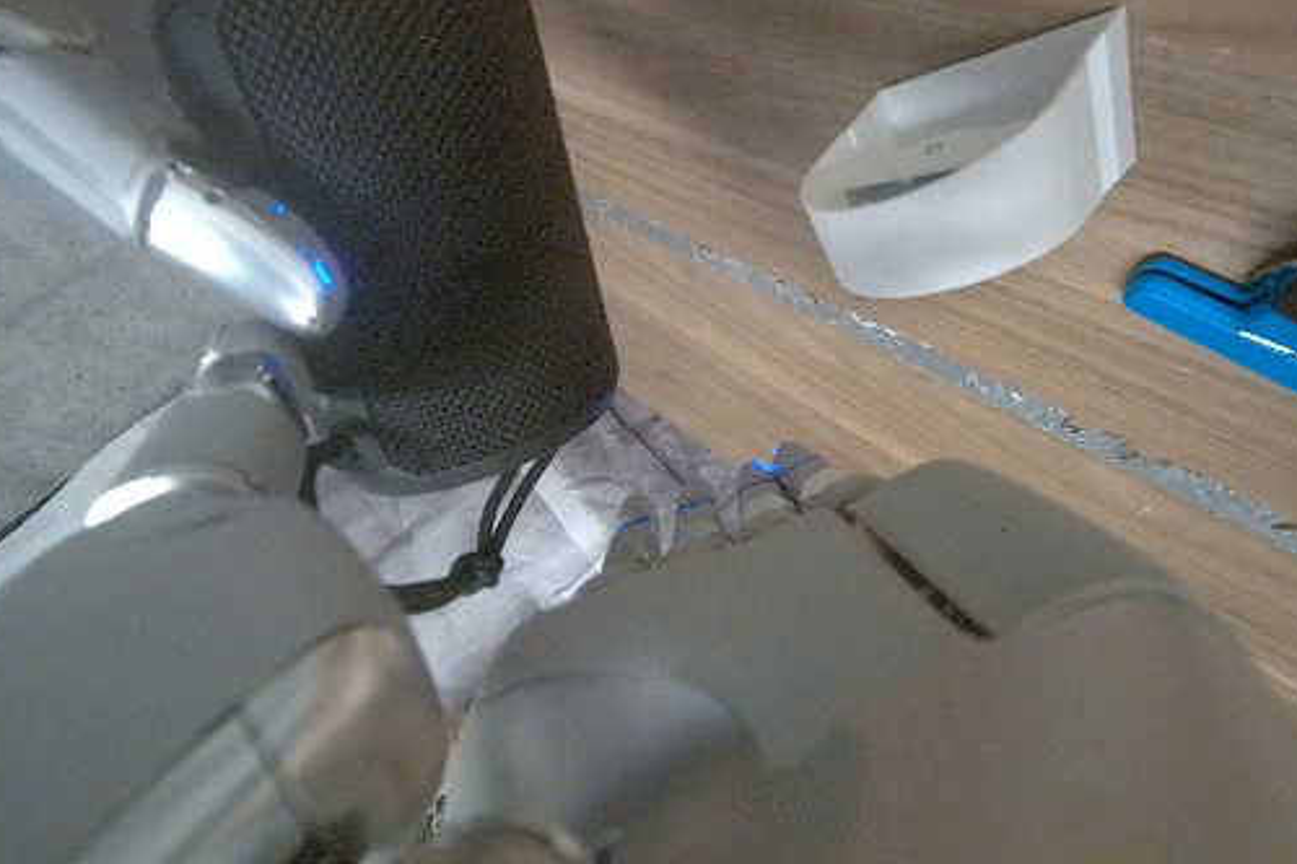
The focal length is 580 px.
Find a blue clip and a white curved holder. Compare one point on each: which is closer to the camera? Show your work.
Blue clip: pixel (1267, 333), depth ≈ 18.3 cm
White curved holder: pixel (979, 151), depth ≈ 16.0 cm
Compare the depths: 16.0 < 18.3
Answer: white curved holder
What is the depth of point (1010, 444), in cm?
31.2
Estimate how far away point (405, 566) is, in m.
0.59
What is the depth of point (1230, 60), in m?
0.16
